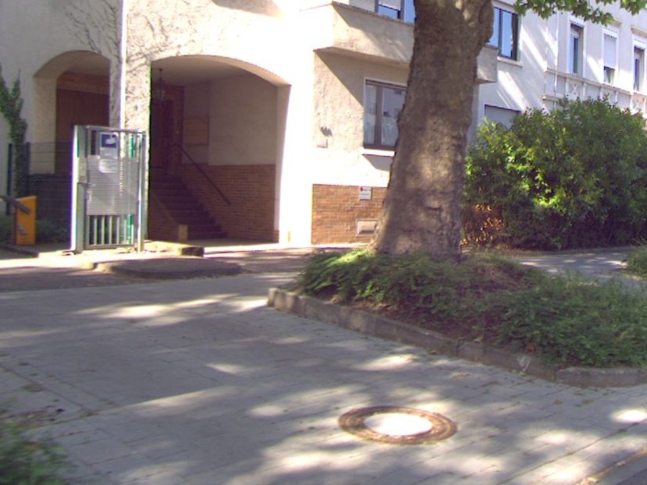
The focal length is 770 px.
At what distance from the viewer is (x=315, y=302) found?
8477mm

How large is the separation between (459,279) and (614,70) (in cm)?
2434

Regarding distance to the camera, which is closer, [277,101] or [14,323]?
[14,323]

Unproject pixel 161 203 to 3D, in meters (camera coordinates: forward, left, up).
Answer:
(20.15, 4.11, 0.96)

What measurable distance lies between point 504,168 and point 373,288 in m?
11.6

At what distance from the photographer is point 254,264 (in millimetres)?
13562

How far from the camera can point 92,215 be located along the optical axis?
16.0 metres

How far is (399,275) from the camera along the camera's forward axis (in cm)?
768

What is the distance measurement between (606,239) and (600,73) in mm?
10039

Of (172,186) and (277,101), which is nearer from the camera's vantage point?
(277,101)

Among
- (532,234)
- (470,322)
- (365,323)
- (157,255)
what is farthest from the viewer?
(532,234)

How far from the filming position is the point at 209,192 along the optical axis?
21194 mm

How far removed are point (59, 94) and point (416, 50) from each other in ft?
47.4

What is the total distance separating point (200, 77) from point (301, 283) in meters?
13.3

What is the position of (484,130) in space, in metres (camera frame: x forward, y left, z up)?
(19.68, -4.17, 2.78)

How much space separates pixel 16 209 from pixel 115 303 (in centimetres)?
740

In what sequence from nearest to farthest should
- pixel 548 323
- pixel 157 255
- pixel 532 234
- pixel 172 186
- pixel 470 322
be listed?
pixel 548 323 < pixel 470 322 < pixel 157 255 < pixel 532 234 < pixel 172 186

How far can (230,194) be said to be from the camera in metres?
20.4

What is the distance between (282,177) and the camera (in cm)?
1856

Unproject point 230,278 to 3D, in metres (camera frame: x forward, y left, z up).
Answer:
(11.45, 1.33, -0.50)

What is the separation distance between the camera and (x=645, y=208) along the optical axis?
2069cm

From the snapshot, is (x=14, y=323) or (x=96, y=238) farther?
(x=96, y=238)

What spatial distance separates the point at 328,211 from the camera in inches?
723
